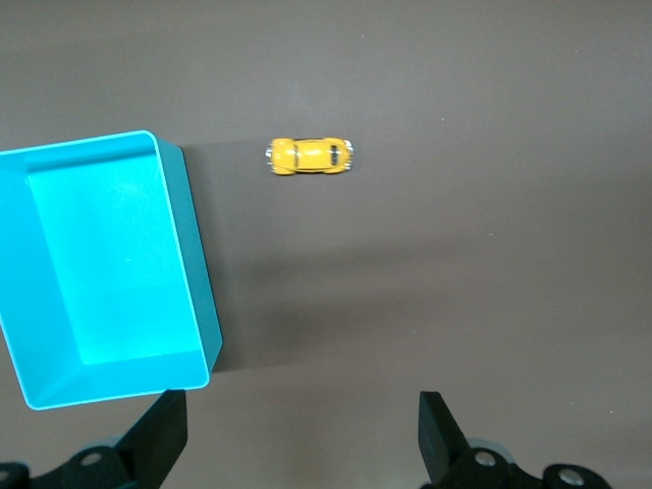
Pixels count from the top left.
For the fingers to line up with the yellow beetle car, the hand should shift 1.0cm to the right.
In the wrist camera image, pointing straight at the yellow beetle car requires the gripper to move up.
